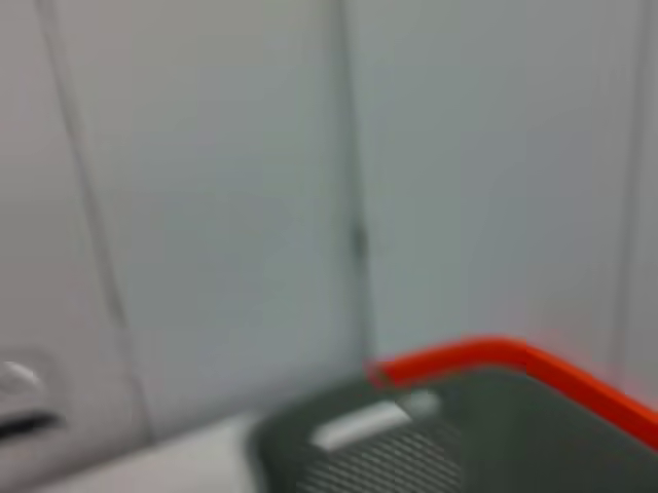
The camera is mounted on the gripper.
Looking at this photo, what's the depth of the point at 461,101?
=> About 56.4 centimetres.
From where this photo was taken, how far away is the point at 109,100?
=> Around 61.8 centimetres.
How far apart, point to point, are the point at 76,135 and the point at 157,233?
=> I get 13.0 centimetres.
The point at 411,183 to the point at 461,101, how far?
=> Around 12.5 centimetres.
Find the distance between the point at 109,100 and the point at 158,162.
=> roughly 7.8 centimetres
